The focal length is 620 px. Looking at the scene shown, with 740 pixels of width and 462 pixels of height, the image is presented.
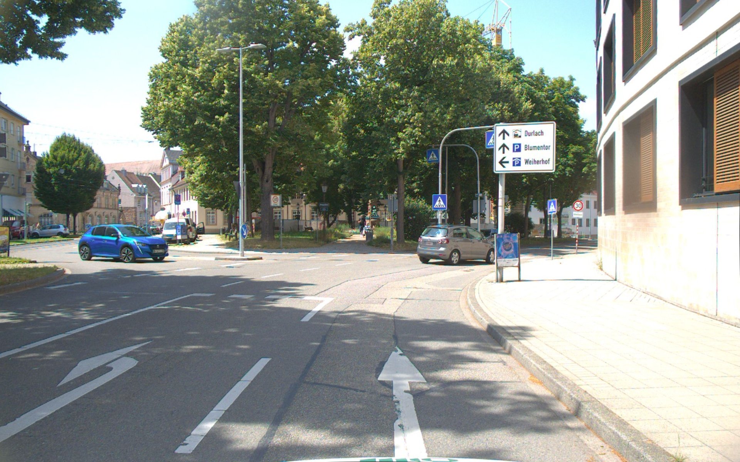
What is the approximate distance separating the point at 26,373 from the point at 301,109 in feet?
112

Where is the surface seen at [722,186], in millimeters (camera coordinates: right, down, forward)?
(5380, -601, 9658)

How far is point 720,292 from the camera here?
9371mm

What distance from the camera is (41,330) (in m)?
9.08

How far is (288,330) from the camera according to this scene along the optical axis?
9.25 metres

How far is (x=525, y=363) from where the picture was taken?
23.7 ft

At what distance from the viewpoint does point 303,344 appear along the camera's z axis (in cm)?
816

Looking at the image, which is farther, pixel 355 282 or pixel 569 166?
pixel 569 166

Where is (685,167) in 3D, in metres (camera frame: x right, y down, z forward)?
(5.35, -0.99, 10.76)

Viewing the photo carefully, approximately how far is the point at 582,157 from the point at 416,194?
2183cm

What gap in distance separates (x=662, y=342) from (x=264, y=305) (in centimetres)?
732

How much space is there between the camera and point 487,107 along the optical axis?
47.8 m

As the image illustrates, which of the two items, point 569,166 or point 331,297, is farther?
point 569,166

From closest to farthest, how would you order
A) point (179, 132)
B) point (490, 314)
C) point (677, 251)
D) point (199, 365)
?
1. point (199, 365)
2. point (490, 314)
3. point (677, 251)
4. point (179, 132)

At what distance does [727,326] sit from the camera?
8596 millimetres

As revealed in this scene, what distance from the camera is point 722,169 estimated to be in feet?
31.8

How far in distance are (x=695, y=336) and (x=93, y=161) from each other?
82773mm

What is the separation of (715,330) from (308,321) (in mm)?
5926

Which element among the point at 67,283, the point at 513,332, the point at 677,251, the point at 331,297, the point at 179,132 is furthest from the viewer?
the point at 179,132

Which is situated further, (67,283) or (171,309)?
(67,283)

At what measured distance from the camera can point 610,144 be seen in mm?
19127

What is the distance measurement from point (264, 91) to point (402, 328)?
27.5 meters

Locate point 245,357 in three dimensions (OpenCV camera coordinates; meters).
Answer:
(-1.56, 1.47, 7.40)
